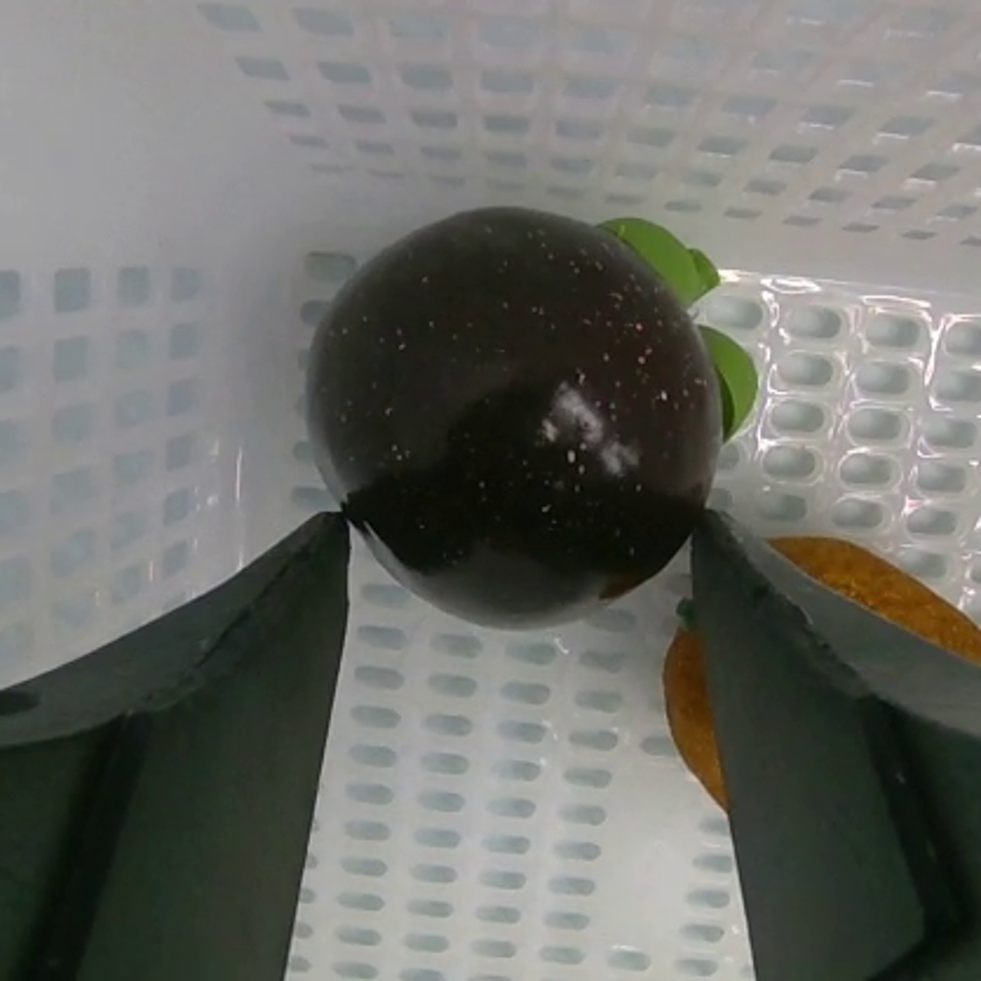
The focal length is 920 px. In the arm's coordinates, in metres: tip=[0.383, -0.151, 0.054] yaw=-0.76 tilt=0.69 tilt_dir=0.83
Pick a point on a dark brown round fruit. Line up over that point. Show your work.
Dark brown round fruit: at (512, 407)
Where the gripper would land: (518, 522)
Error right in the image ≈ 0.001 m
Error up in the image ≈ 0.024 m
Image right, in the arm's axes = (cos(yaw), sin(yaw)) = (cos(-0.76), sin(-0.76)) = (0.725, -0.689)
Image up, in the arm's axes = (-sin(yaw), cos(yaw)) = (0.689, 0.725)
Move = error right × image right + error up × image up = 0.001 × (0.725, -0.689) + 0.024 × (0.689, 0.725) = (0.017, 0.017) m
Goal = tip + move = (0.383, -0.151) + (0.017, 0.017) = (0.400, -0.134) m
Length of the move = √(0.017² + 0.017²) = 0.024 m
Lined up before moving (within 0.02 m)? 0.024 ≥ 0.02, so no
